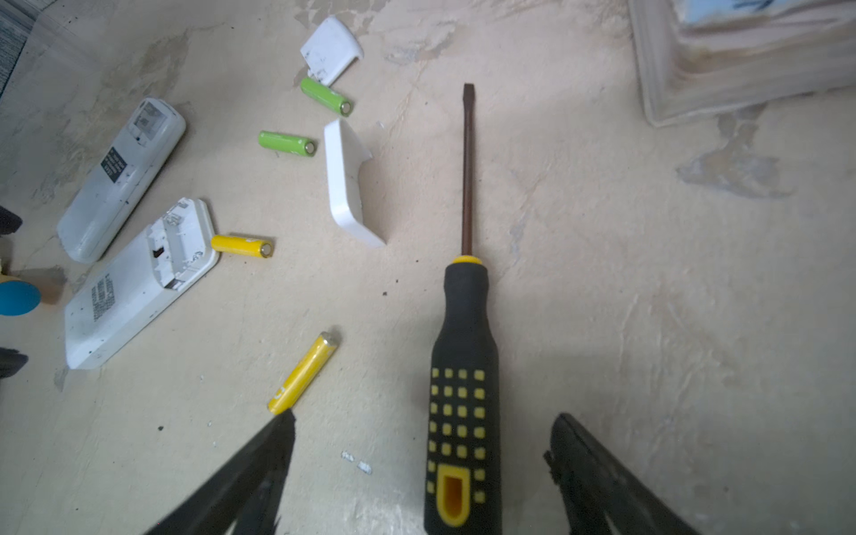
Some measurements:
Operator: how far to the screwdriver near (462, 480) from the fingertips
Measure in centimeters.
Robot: 2.1 cm
